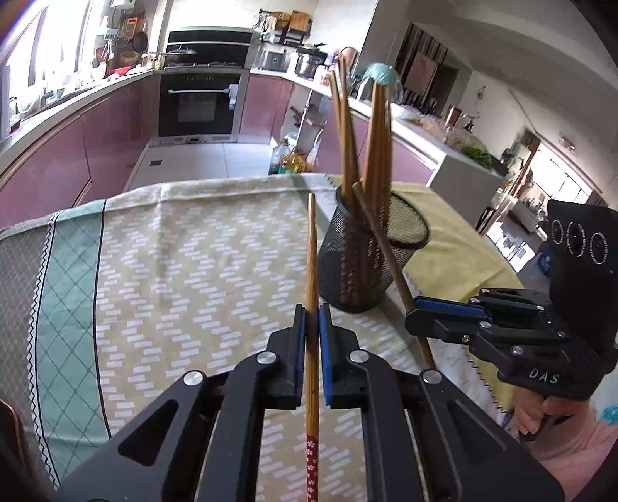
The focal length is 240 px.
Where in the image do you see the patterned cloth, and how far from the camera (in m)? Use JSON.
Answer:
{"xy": [193, 239], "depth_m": 0.231}

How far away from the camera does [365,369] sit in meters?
0.069

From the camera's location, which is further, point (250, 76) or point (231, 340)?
point (250, 76)

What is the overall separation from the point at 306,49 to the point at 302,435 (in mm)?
2230

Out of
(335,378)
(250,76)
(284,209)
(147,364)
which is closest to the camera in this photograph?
(335,378)

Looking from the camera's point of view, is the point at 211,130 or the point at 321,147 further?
the point at 211,130

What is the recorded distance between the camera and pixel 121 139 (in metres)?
1.002

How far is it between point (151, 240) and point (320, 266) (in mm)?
177

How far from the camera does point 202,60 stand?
1.531 metres

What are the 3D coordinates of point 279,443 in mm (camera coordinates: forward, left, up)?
(123, 22, -133)

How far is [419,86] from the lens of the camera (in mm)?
2724

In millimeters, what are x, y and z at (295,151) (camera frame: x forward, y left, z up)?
(1533, 104, 671)

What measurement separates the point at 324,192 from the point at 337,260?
0.184m

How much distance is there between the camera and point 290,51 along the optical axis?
1.900 meters

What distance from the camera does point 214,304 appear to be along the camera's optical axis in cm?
18.9

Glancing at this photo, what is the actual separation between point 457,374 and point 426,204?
0.358m

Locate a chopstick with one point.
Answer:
(312, 278)

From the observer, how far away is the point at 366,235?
16.7 centimetres

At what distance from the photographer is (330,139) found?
1266 mm
